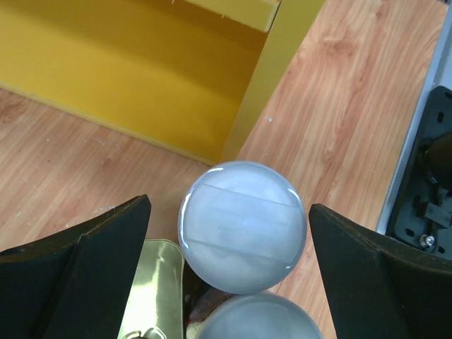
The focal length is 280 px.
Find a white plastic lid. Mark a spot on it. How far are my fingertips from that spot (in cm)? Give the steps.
Where the fingertips would meet: pixel (229, 206), depth ≈ 14.9 cm
White plastic lid: pixel (242, 218), depth ≈ 13.7 cm
Forward = object depth − fingertip depth = 13.7 − 14.9 = -1.2 cm
Right of the fingertips ≈ 0.7 cm
Down from the fingertips ≈ 0.5 cm
Total distance = √(forward² + right² + down²) = √((-1.2)² + 0.7² + 0.5²) = 1.5 cm
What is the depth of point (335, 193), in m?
0.280
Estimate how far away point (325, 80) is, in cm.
31.4
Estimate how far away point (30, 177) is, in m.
0.240
